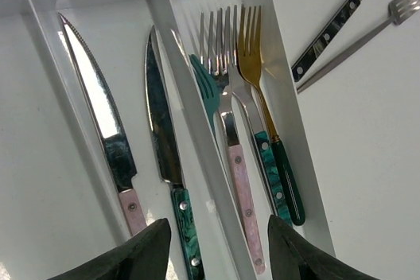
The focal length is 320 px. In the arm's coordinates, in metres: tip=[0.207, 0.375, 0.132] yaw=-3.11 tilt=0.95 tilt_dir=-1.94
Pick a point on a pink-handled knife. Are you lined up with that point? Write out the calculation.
Pink-handled knife: pixel (105, 127)
Going straight down, the gripper lands at: (160, 206)
Gap right in the image ≈ -0.038 m
Gap up in the image ≈ 0.058 m
Image right, in the arm's axes = (cos(yaw), sin(yaw)) = (cos(-3.11), sin(-3.11)) = (-1.000, -0.032)
Image up, in the arm's axes = (-sin(yaw), cos(yaw)) = (0.032, -1.000)
Move = gap right * image right + gap up * image up = -0.038 * (-1.000, -0.032) + 0.058 * (0.032, -1.000) = (0.040, -0.057) m
Target = tip + move = (0.207, 0.375) + (0.040, -0.057) = (0.247, 0.318) m
Length of the move = sqrt(0.040^2 + (-0.057)^2) = 0.070 m
Lined up (within 0.02 m)? 0.070 >= 0.02, so no
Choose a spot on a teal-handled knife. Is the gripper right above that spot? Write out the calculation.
Teal-handled knife: pixel (165, 142)
Going straight down, the gripper lands at: (160, 206)
Gap right in the image ≈ 0.004 m
Gap up in the image ≈ 0.049 m
Image right, in the arm's axes = (cos(yaw), sin(yaw)) = (cos(-3.11), sin(-3.11)) = (-1.000, -0.032)
Image up, in the arm's axes = (-sin(yaw), cos(yaw)) = (0.032, -1.000)
Move = gap right * image right + gap up * image up = 0.004 * (-1.000, -0.032) + 0.049 * (0.032, -1.000) = (-0.002, -0.049) m
Target = tip + move = (0.207, 0.375) + (-0.002, -0.049) = (0.205, 0.326) m
Length of the move = sqrt((-0.002)^2 + (-0.049)^2) = 0.049 m
Lined up (within 0.02 m)? 0.049 >= 0.02, so no
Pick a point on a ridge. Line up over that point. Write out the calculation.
Ridge: pixel (204, 157)
Going straight down, the gripper lands at: (160, 206)
Gap right in the image ≈ 0.036 m
Gap up in the image ≈ 0.038 m
Image right, in the arm's axes = (cos(yaw), sin(yaw)) = (cos(-3.11), sin(-3.11)) = (-1.000, -0.032)
Image up, in the arm's axes = (-sin(yaw), cos(yaw)) = (0.032, -1.000)
Move = gap right * image right + gap up * image up = 0.036 * (-1.000, -0.032) + 0.038 * (0.032, -1.000) = (-0.035, -0.039) m
Target = tip + move = (0.207, 0.375) + (-0.035, -0.039) = (0.172, 0.336) m
Length of the move = sqrt((-0.035)^2 + (-0.039)^2) = 0.052 m
Lined up before moving (within 0.02 m)? 0.052 >= 0.02, so no
